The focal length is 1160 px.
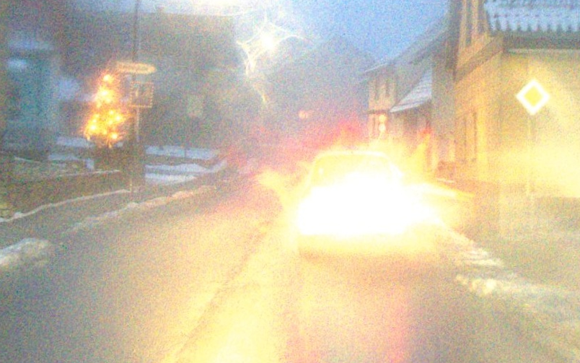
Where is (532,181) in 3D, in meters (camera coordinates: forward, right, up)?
(18.60, 3.92, -0.01)

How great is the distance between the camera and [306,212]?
16057 mm

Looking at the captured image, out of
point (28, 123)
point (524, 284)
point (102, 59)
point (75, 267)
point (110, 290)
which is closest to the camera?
point (524, 284)

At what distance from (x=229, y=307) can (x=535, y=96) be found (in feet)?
28.6

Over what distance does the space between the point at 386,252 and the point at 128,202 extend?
12939 millimetres

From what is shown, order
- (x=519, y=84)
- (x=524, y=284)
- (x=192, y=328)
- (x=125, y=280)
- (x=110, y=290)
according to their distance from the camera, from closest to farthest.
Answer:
(x=192, y=328)
(x=524, y=284)
(x=110, y=290)
(x=125, y=280)
(x=519, y=84)

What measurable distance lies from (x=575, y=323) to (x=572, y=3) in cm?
1046

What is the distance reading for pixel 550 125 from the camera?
18506 mm

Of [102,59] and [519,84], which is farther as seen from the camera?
[102,59]

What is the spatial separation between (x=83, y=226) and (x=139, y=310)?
1118 cm

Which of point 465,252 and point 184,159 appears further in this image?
point 184,159

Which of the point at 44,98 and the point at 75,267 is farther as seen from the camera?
the point at 44,98

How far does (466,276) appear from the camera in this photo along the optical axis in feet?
43.2

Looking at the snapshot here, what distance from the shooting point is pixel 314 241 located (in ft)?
52.7

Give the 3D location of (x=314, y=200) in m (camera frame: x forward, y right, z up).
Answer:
(16.10, 0.35, -0.24)

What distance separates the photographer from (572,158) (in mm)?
18716

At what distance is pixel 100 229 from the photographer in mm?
21668

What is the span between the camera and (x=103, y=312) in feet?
36.1

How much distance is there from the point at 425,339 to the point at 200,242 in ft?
30.1

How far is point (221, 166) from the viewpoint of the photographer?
57.2 meters

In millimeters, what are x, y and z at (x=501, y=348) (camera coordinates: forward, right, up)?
(8784, 1600, -1208)

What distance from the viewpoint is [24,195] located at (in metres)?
24.3

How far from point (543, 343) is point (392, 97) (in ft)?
216
